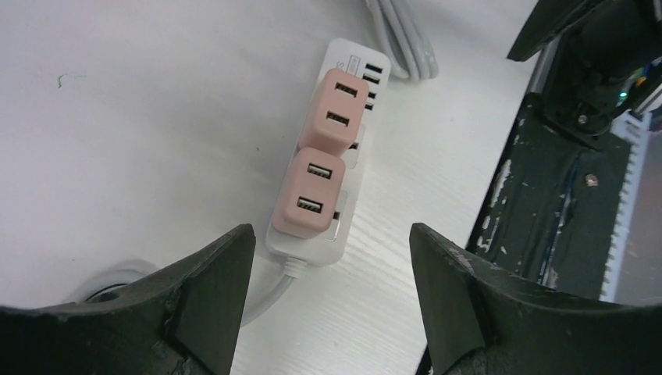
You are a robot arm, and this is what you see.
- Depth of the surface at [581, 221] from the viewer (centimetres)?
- Somewhere near 28.3 centimetres.
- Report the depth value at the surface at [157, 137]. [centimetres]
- Somewhere near 22.8 centimetres.
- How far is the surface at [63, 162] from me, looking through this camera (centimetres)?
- Close to 21.2 centimetres.
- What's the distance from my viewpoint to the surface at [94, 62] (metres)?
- About 0.231 metres from the camera.
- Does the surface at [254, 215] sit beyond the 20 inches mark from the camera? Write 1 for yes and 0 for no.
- 0
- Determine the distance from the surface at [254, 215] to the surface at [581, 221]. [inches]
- They're about 10.6 inches apart.
